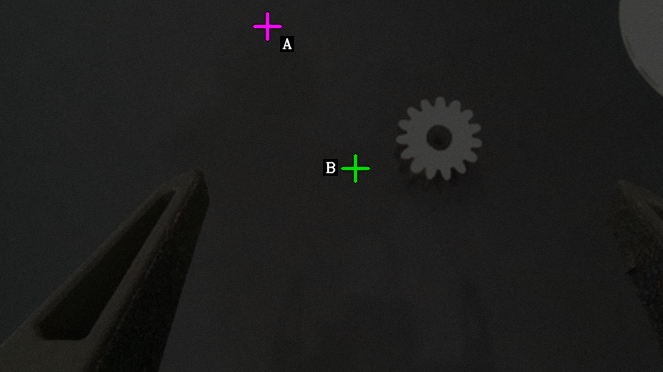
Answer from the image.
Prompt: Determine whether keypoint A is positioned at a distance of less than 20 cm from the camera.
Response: no

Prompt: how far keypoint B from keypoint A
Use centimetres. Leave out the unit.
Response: 11.5

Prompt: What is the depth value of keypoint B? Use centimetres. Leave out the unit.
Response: 33.5

